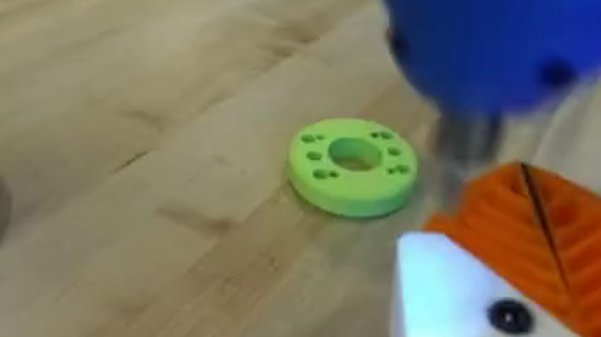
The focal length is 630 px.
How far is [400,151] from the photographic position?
0.438 m

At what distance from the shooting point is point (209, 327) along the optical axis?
33.6cm

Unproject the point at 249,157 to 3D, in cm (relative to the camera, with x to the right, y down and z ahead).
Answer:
(-3.5, -0.8, 45.0)

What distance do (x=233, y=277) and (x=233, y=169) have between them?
9.7 centimetres

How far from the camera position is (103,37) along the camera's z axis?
0.561 m

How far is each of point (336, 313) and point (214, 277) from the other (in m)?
0.071

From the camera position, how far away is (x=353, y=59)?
576mm

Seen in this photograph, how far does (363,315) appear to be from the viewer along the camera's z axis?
349mm

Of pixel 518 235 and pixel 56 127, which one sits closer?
pixel 518 235

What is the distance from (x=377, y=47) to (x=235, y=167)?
0.229m

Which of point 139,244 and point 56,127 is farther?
point 56,127

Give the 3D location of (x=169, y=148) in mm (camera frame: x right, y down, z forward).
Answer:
(-89, -14, 449)

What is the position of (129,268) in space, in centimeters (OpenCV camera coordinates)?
(-9.4, 5.5, 36.4)

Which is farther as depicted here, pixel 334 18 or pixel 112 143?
pixel 334 18

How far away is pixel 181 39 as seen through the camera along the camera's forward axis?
0.572m

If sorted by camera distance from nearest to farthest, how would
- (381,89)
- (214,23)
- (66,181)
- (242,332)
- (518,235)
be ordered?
(518,235), (242,332), (66,181), (381,89), (214,23)

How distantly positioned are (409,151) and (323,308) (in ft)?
0.458

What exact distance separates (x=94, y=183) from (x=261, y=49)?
0.217 meters

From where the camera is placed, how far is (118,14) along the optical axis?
0.595m

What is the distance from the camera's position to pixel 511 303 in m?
0.114

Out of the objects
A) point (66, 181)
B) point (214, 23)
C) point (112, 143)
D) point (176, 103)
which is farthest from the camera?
point (214, 23)

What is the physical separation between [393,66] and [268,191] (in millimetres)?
212

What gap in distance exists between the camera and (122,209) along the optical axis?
40.0 centimetres
